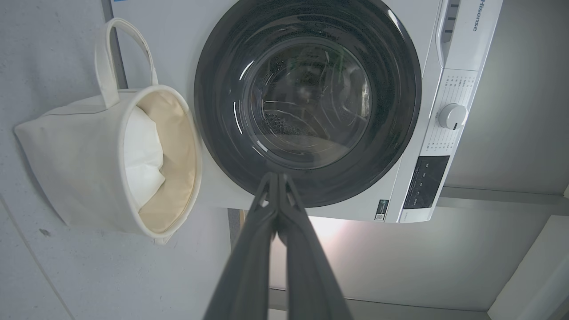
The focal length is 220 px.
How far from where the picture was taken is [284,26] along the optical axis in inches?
16.95

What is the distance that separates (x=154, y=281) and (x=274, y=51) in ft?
2.880

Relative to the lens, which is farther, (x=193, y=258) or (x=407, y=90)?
(x=193, y=258)

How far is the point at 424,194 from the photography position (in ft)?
1.748

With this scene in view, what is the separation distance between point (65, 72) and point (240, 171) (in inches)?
16.43

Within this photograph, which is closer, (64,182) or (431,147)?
(64,182)

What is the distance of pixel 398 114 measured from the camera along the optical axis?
442mm

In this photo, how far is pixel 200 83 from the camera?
0.459 metres

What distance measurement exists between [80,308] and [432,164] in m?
0.897

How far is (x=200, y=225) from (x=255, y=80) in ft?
2.880

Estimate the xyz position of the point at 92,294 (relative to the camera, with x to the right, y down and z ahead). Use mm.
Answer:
(-481, 351, 518)

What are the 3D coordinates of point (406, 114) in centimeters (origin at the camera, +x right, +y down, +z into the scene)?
(24.6, -8.1, 43.5)

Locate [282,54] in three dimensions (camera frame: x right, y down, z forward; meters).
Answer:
(-0.003, -0.221, 0.483)

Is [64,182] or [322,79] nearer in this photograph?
[64,182]

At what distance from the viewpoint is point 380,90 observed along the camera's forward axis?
1.471 feet

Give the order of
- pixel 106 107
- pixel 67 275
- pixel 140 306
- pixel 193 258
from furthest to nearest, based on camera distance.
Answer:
pixel 193 258 → pixel 140 306 → pixel 67 275 → pixel 106 107

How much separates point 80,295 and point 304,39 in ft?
2.561

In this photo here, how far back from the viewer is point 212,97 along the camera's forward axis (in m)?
0.474

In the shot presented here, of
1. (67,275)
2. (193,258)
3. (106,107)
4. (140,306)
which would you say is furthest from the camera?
(193,258)

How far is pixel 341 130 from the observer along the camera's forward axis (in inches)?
20.30

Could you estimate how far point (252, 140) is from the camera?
543mm

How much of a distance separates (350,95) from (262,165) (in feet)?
0.864

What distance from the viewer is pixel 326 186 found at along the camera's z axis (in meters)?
0.539
